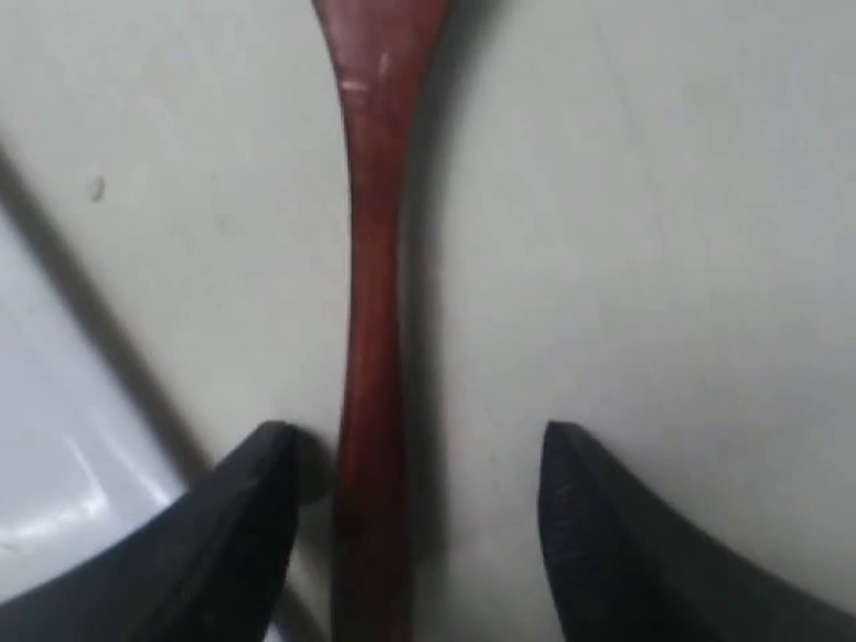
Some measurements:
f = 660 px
Give the lateral move that would center the gripper on the dark red-brown spoon. (in centimeters)
0.6 cm left
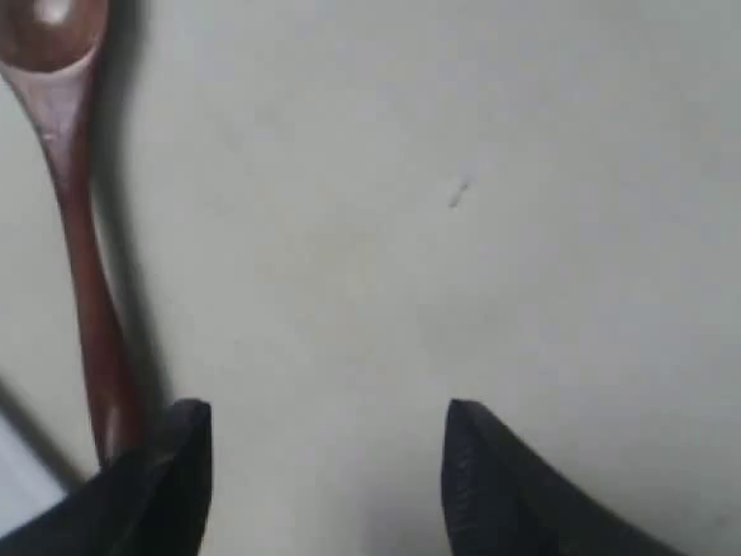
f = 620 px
Give the lateral move that would center the gripper on the spoon. (in centimeters)
7.3 cm left
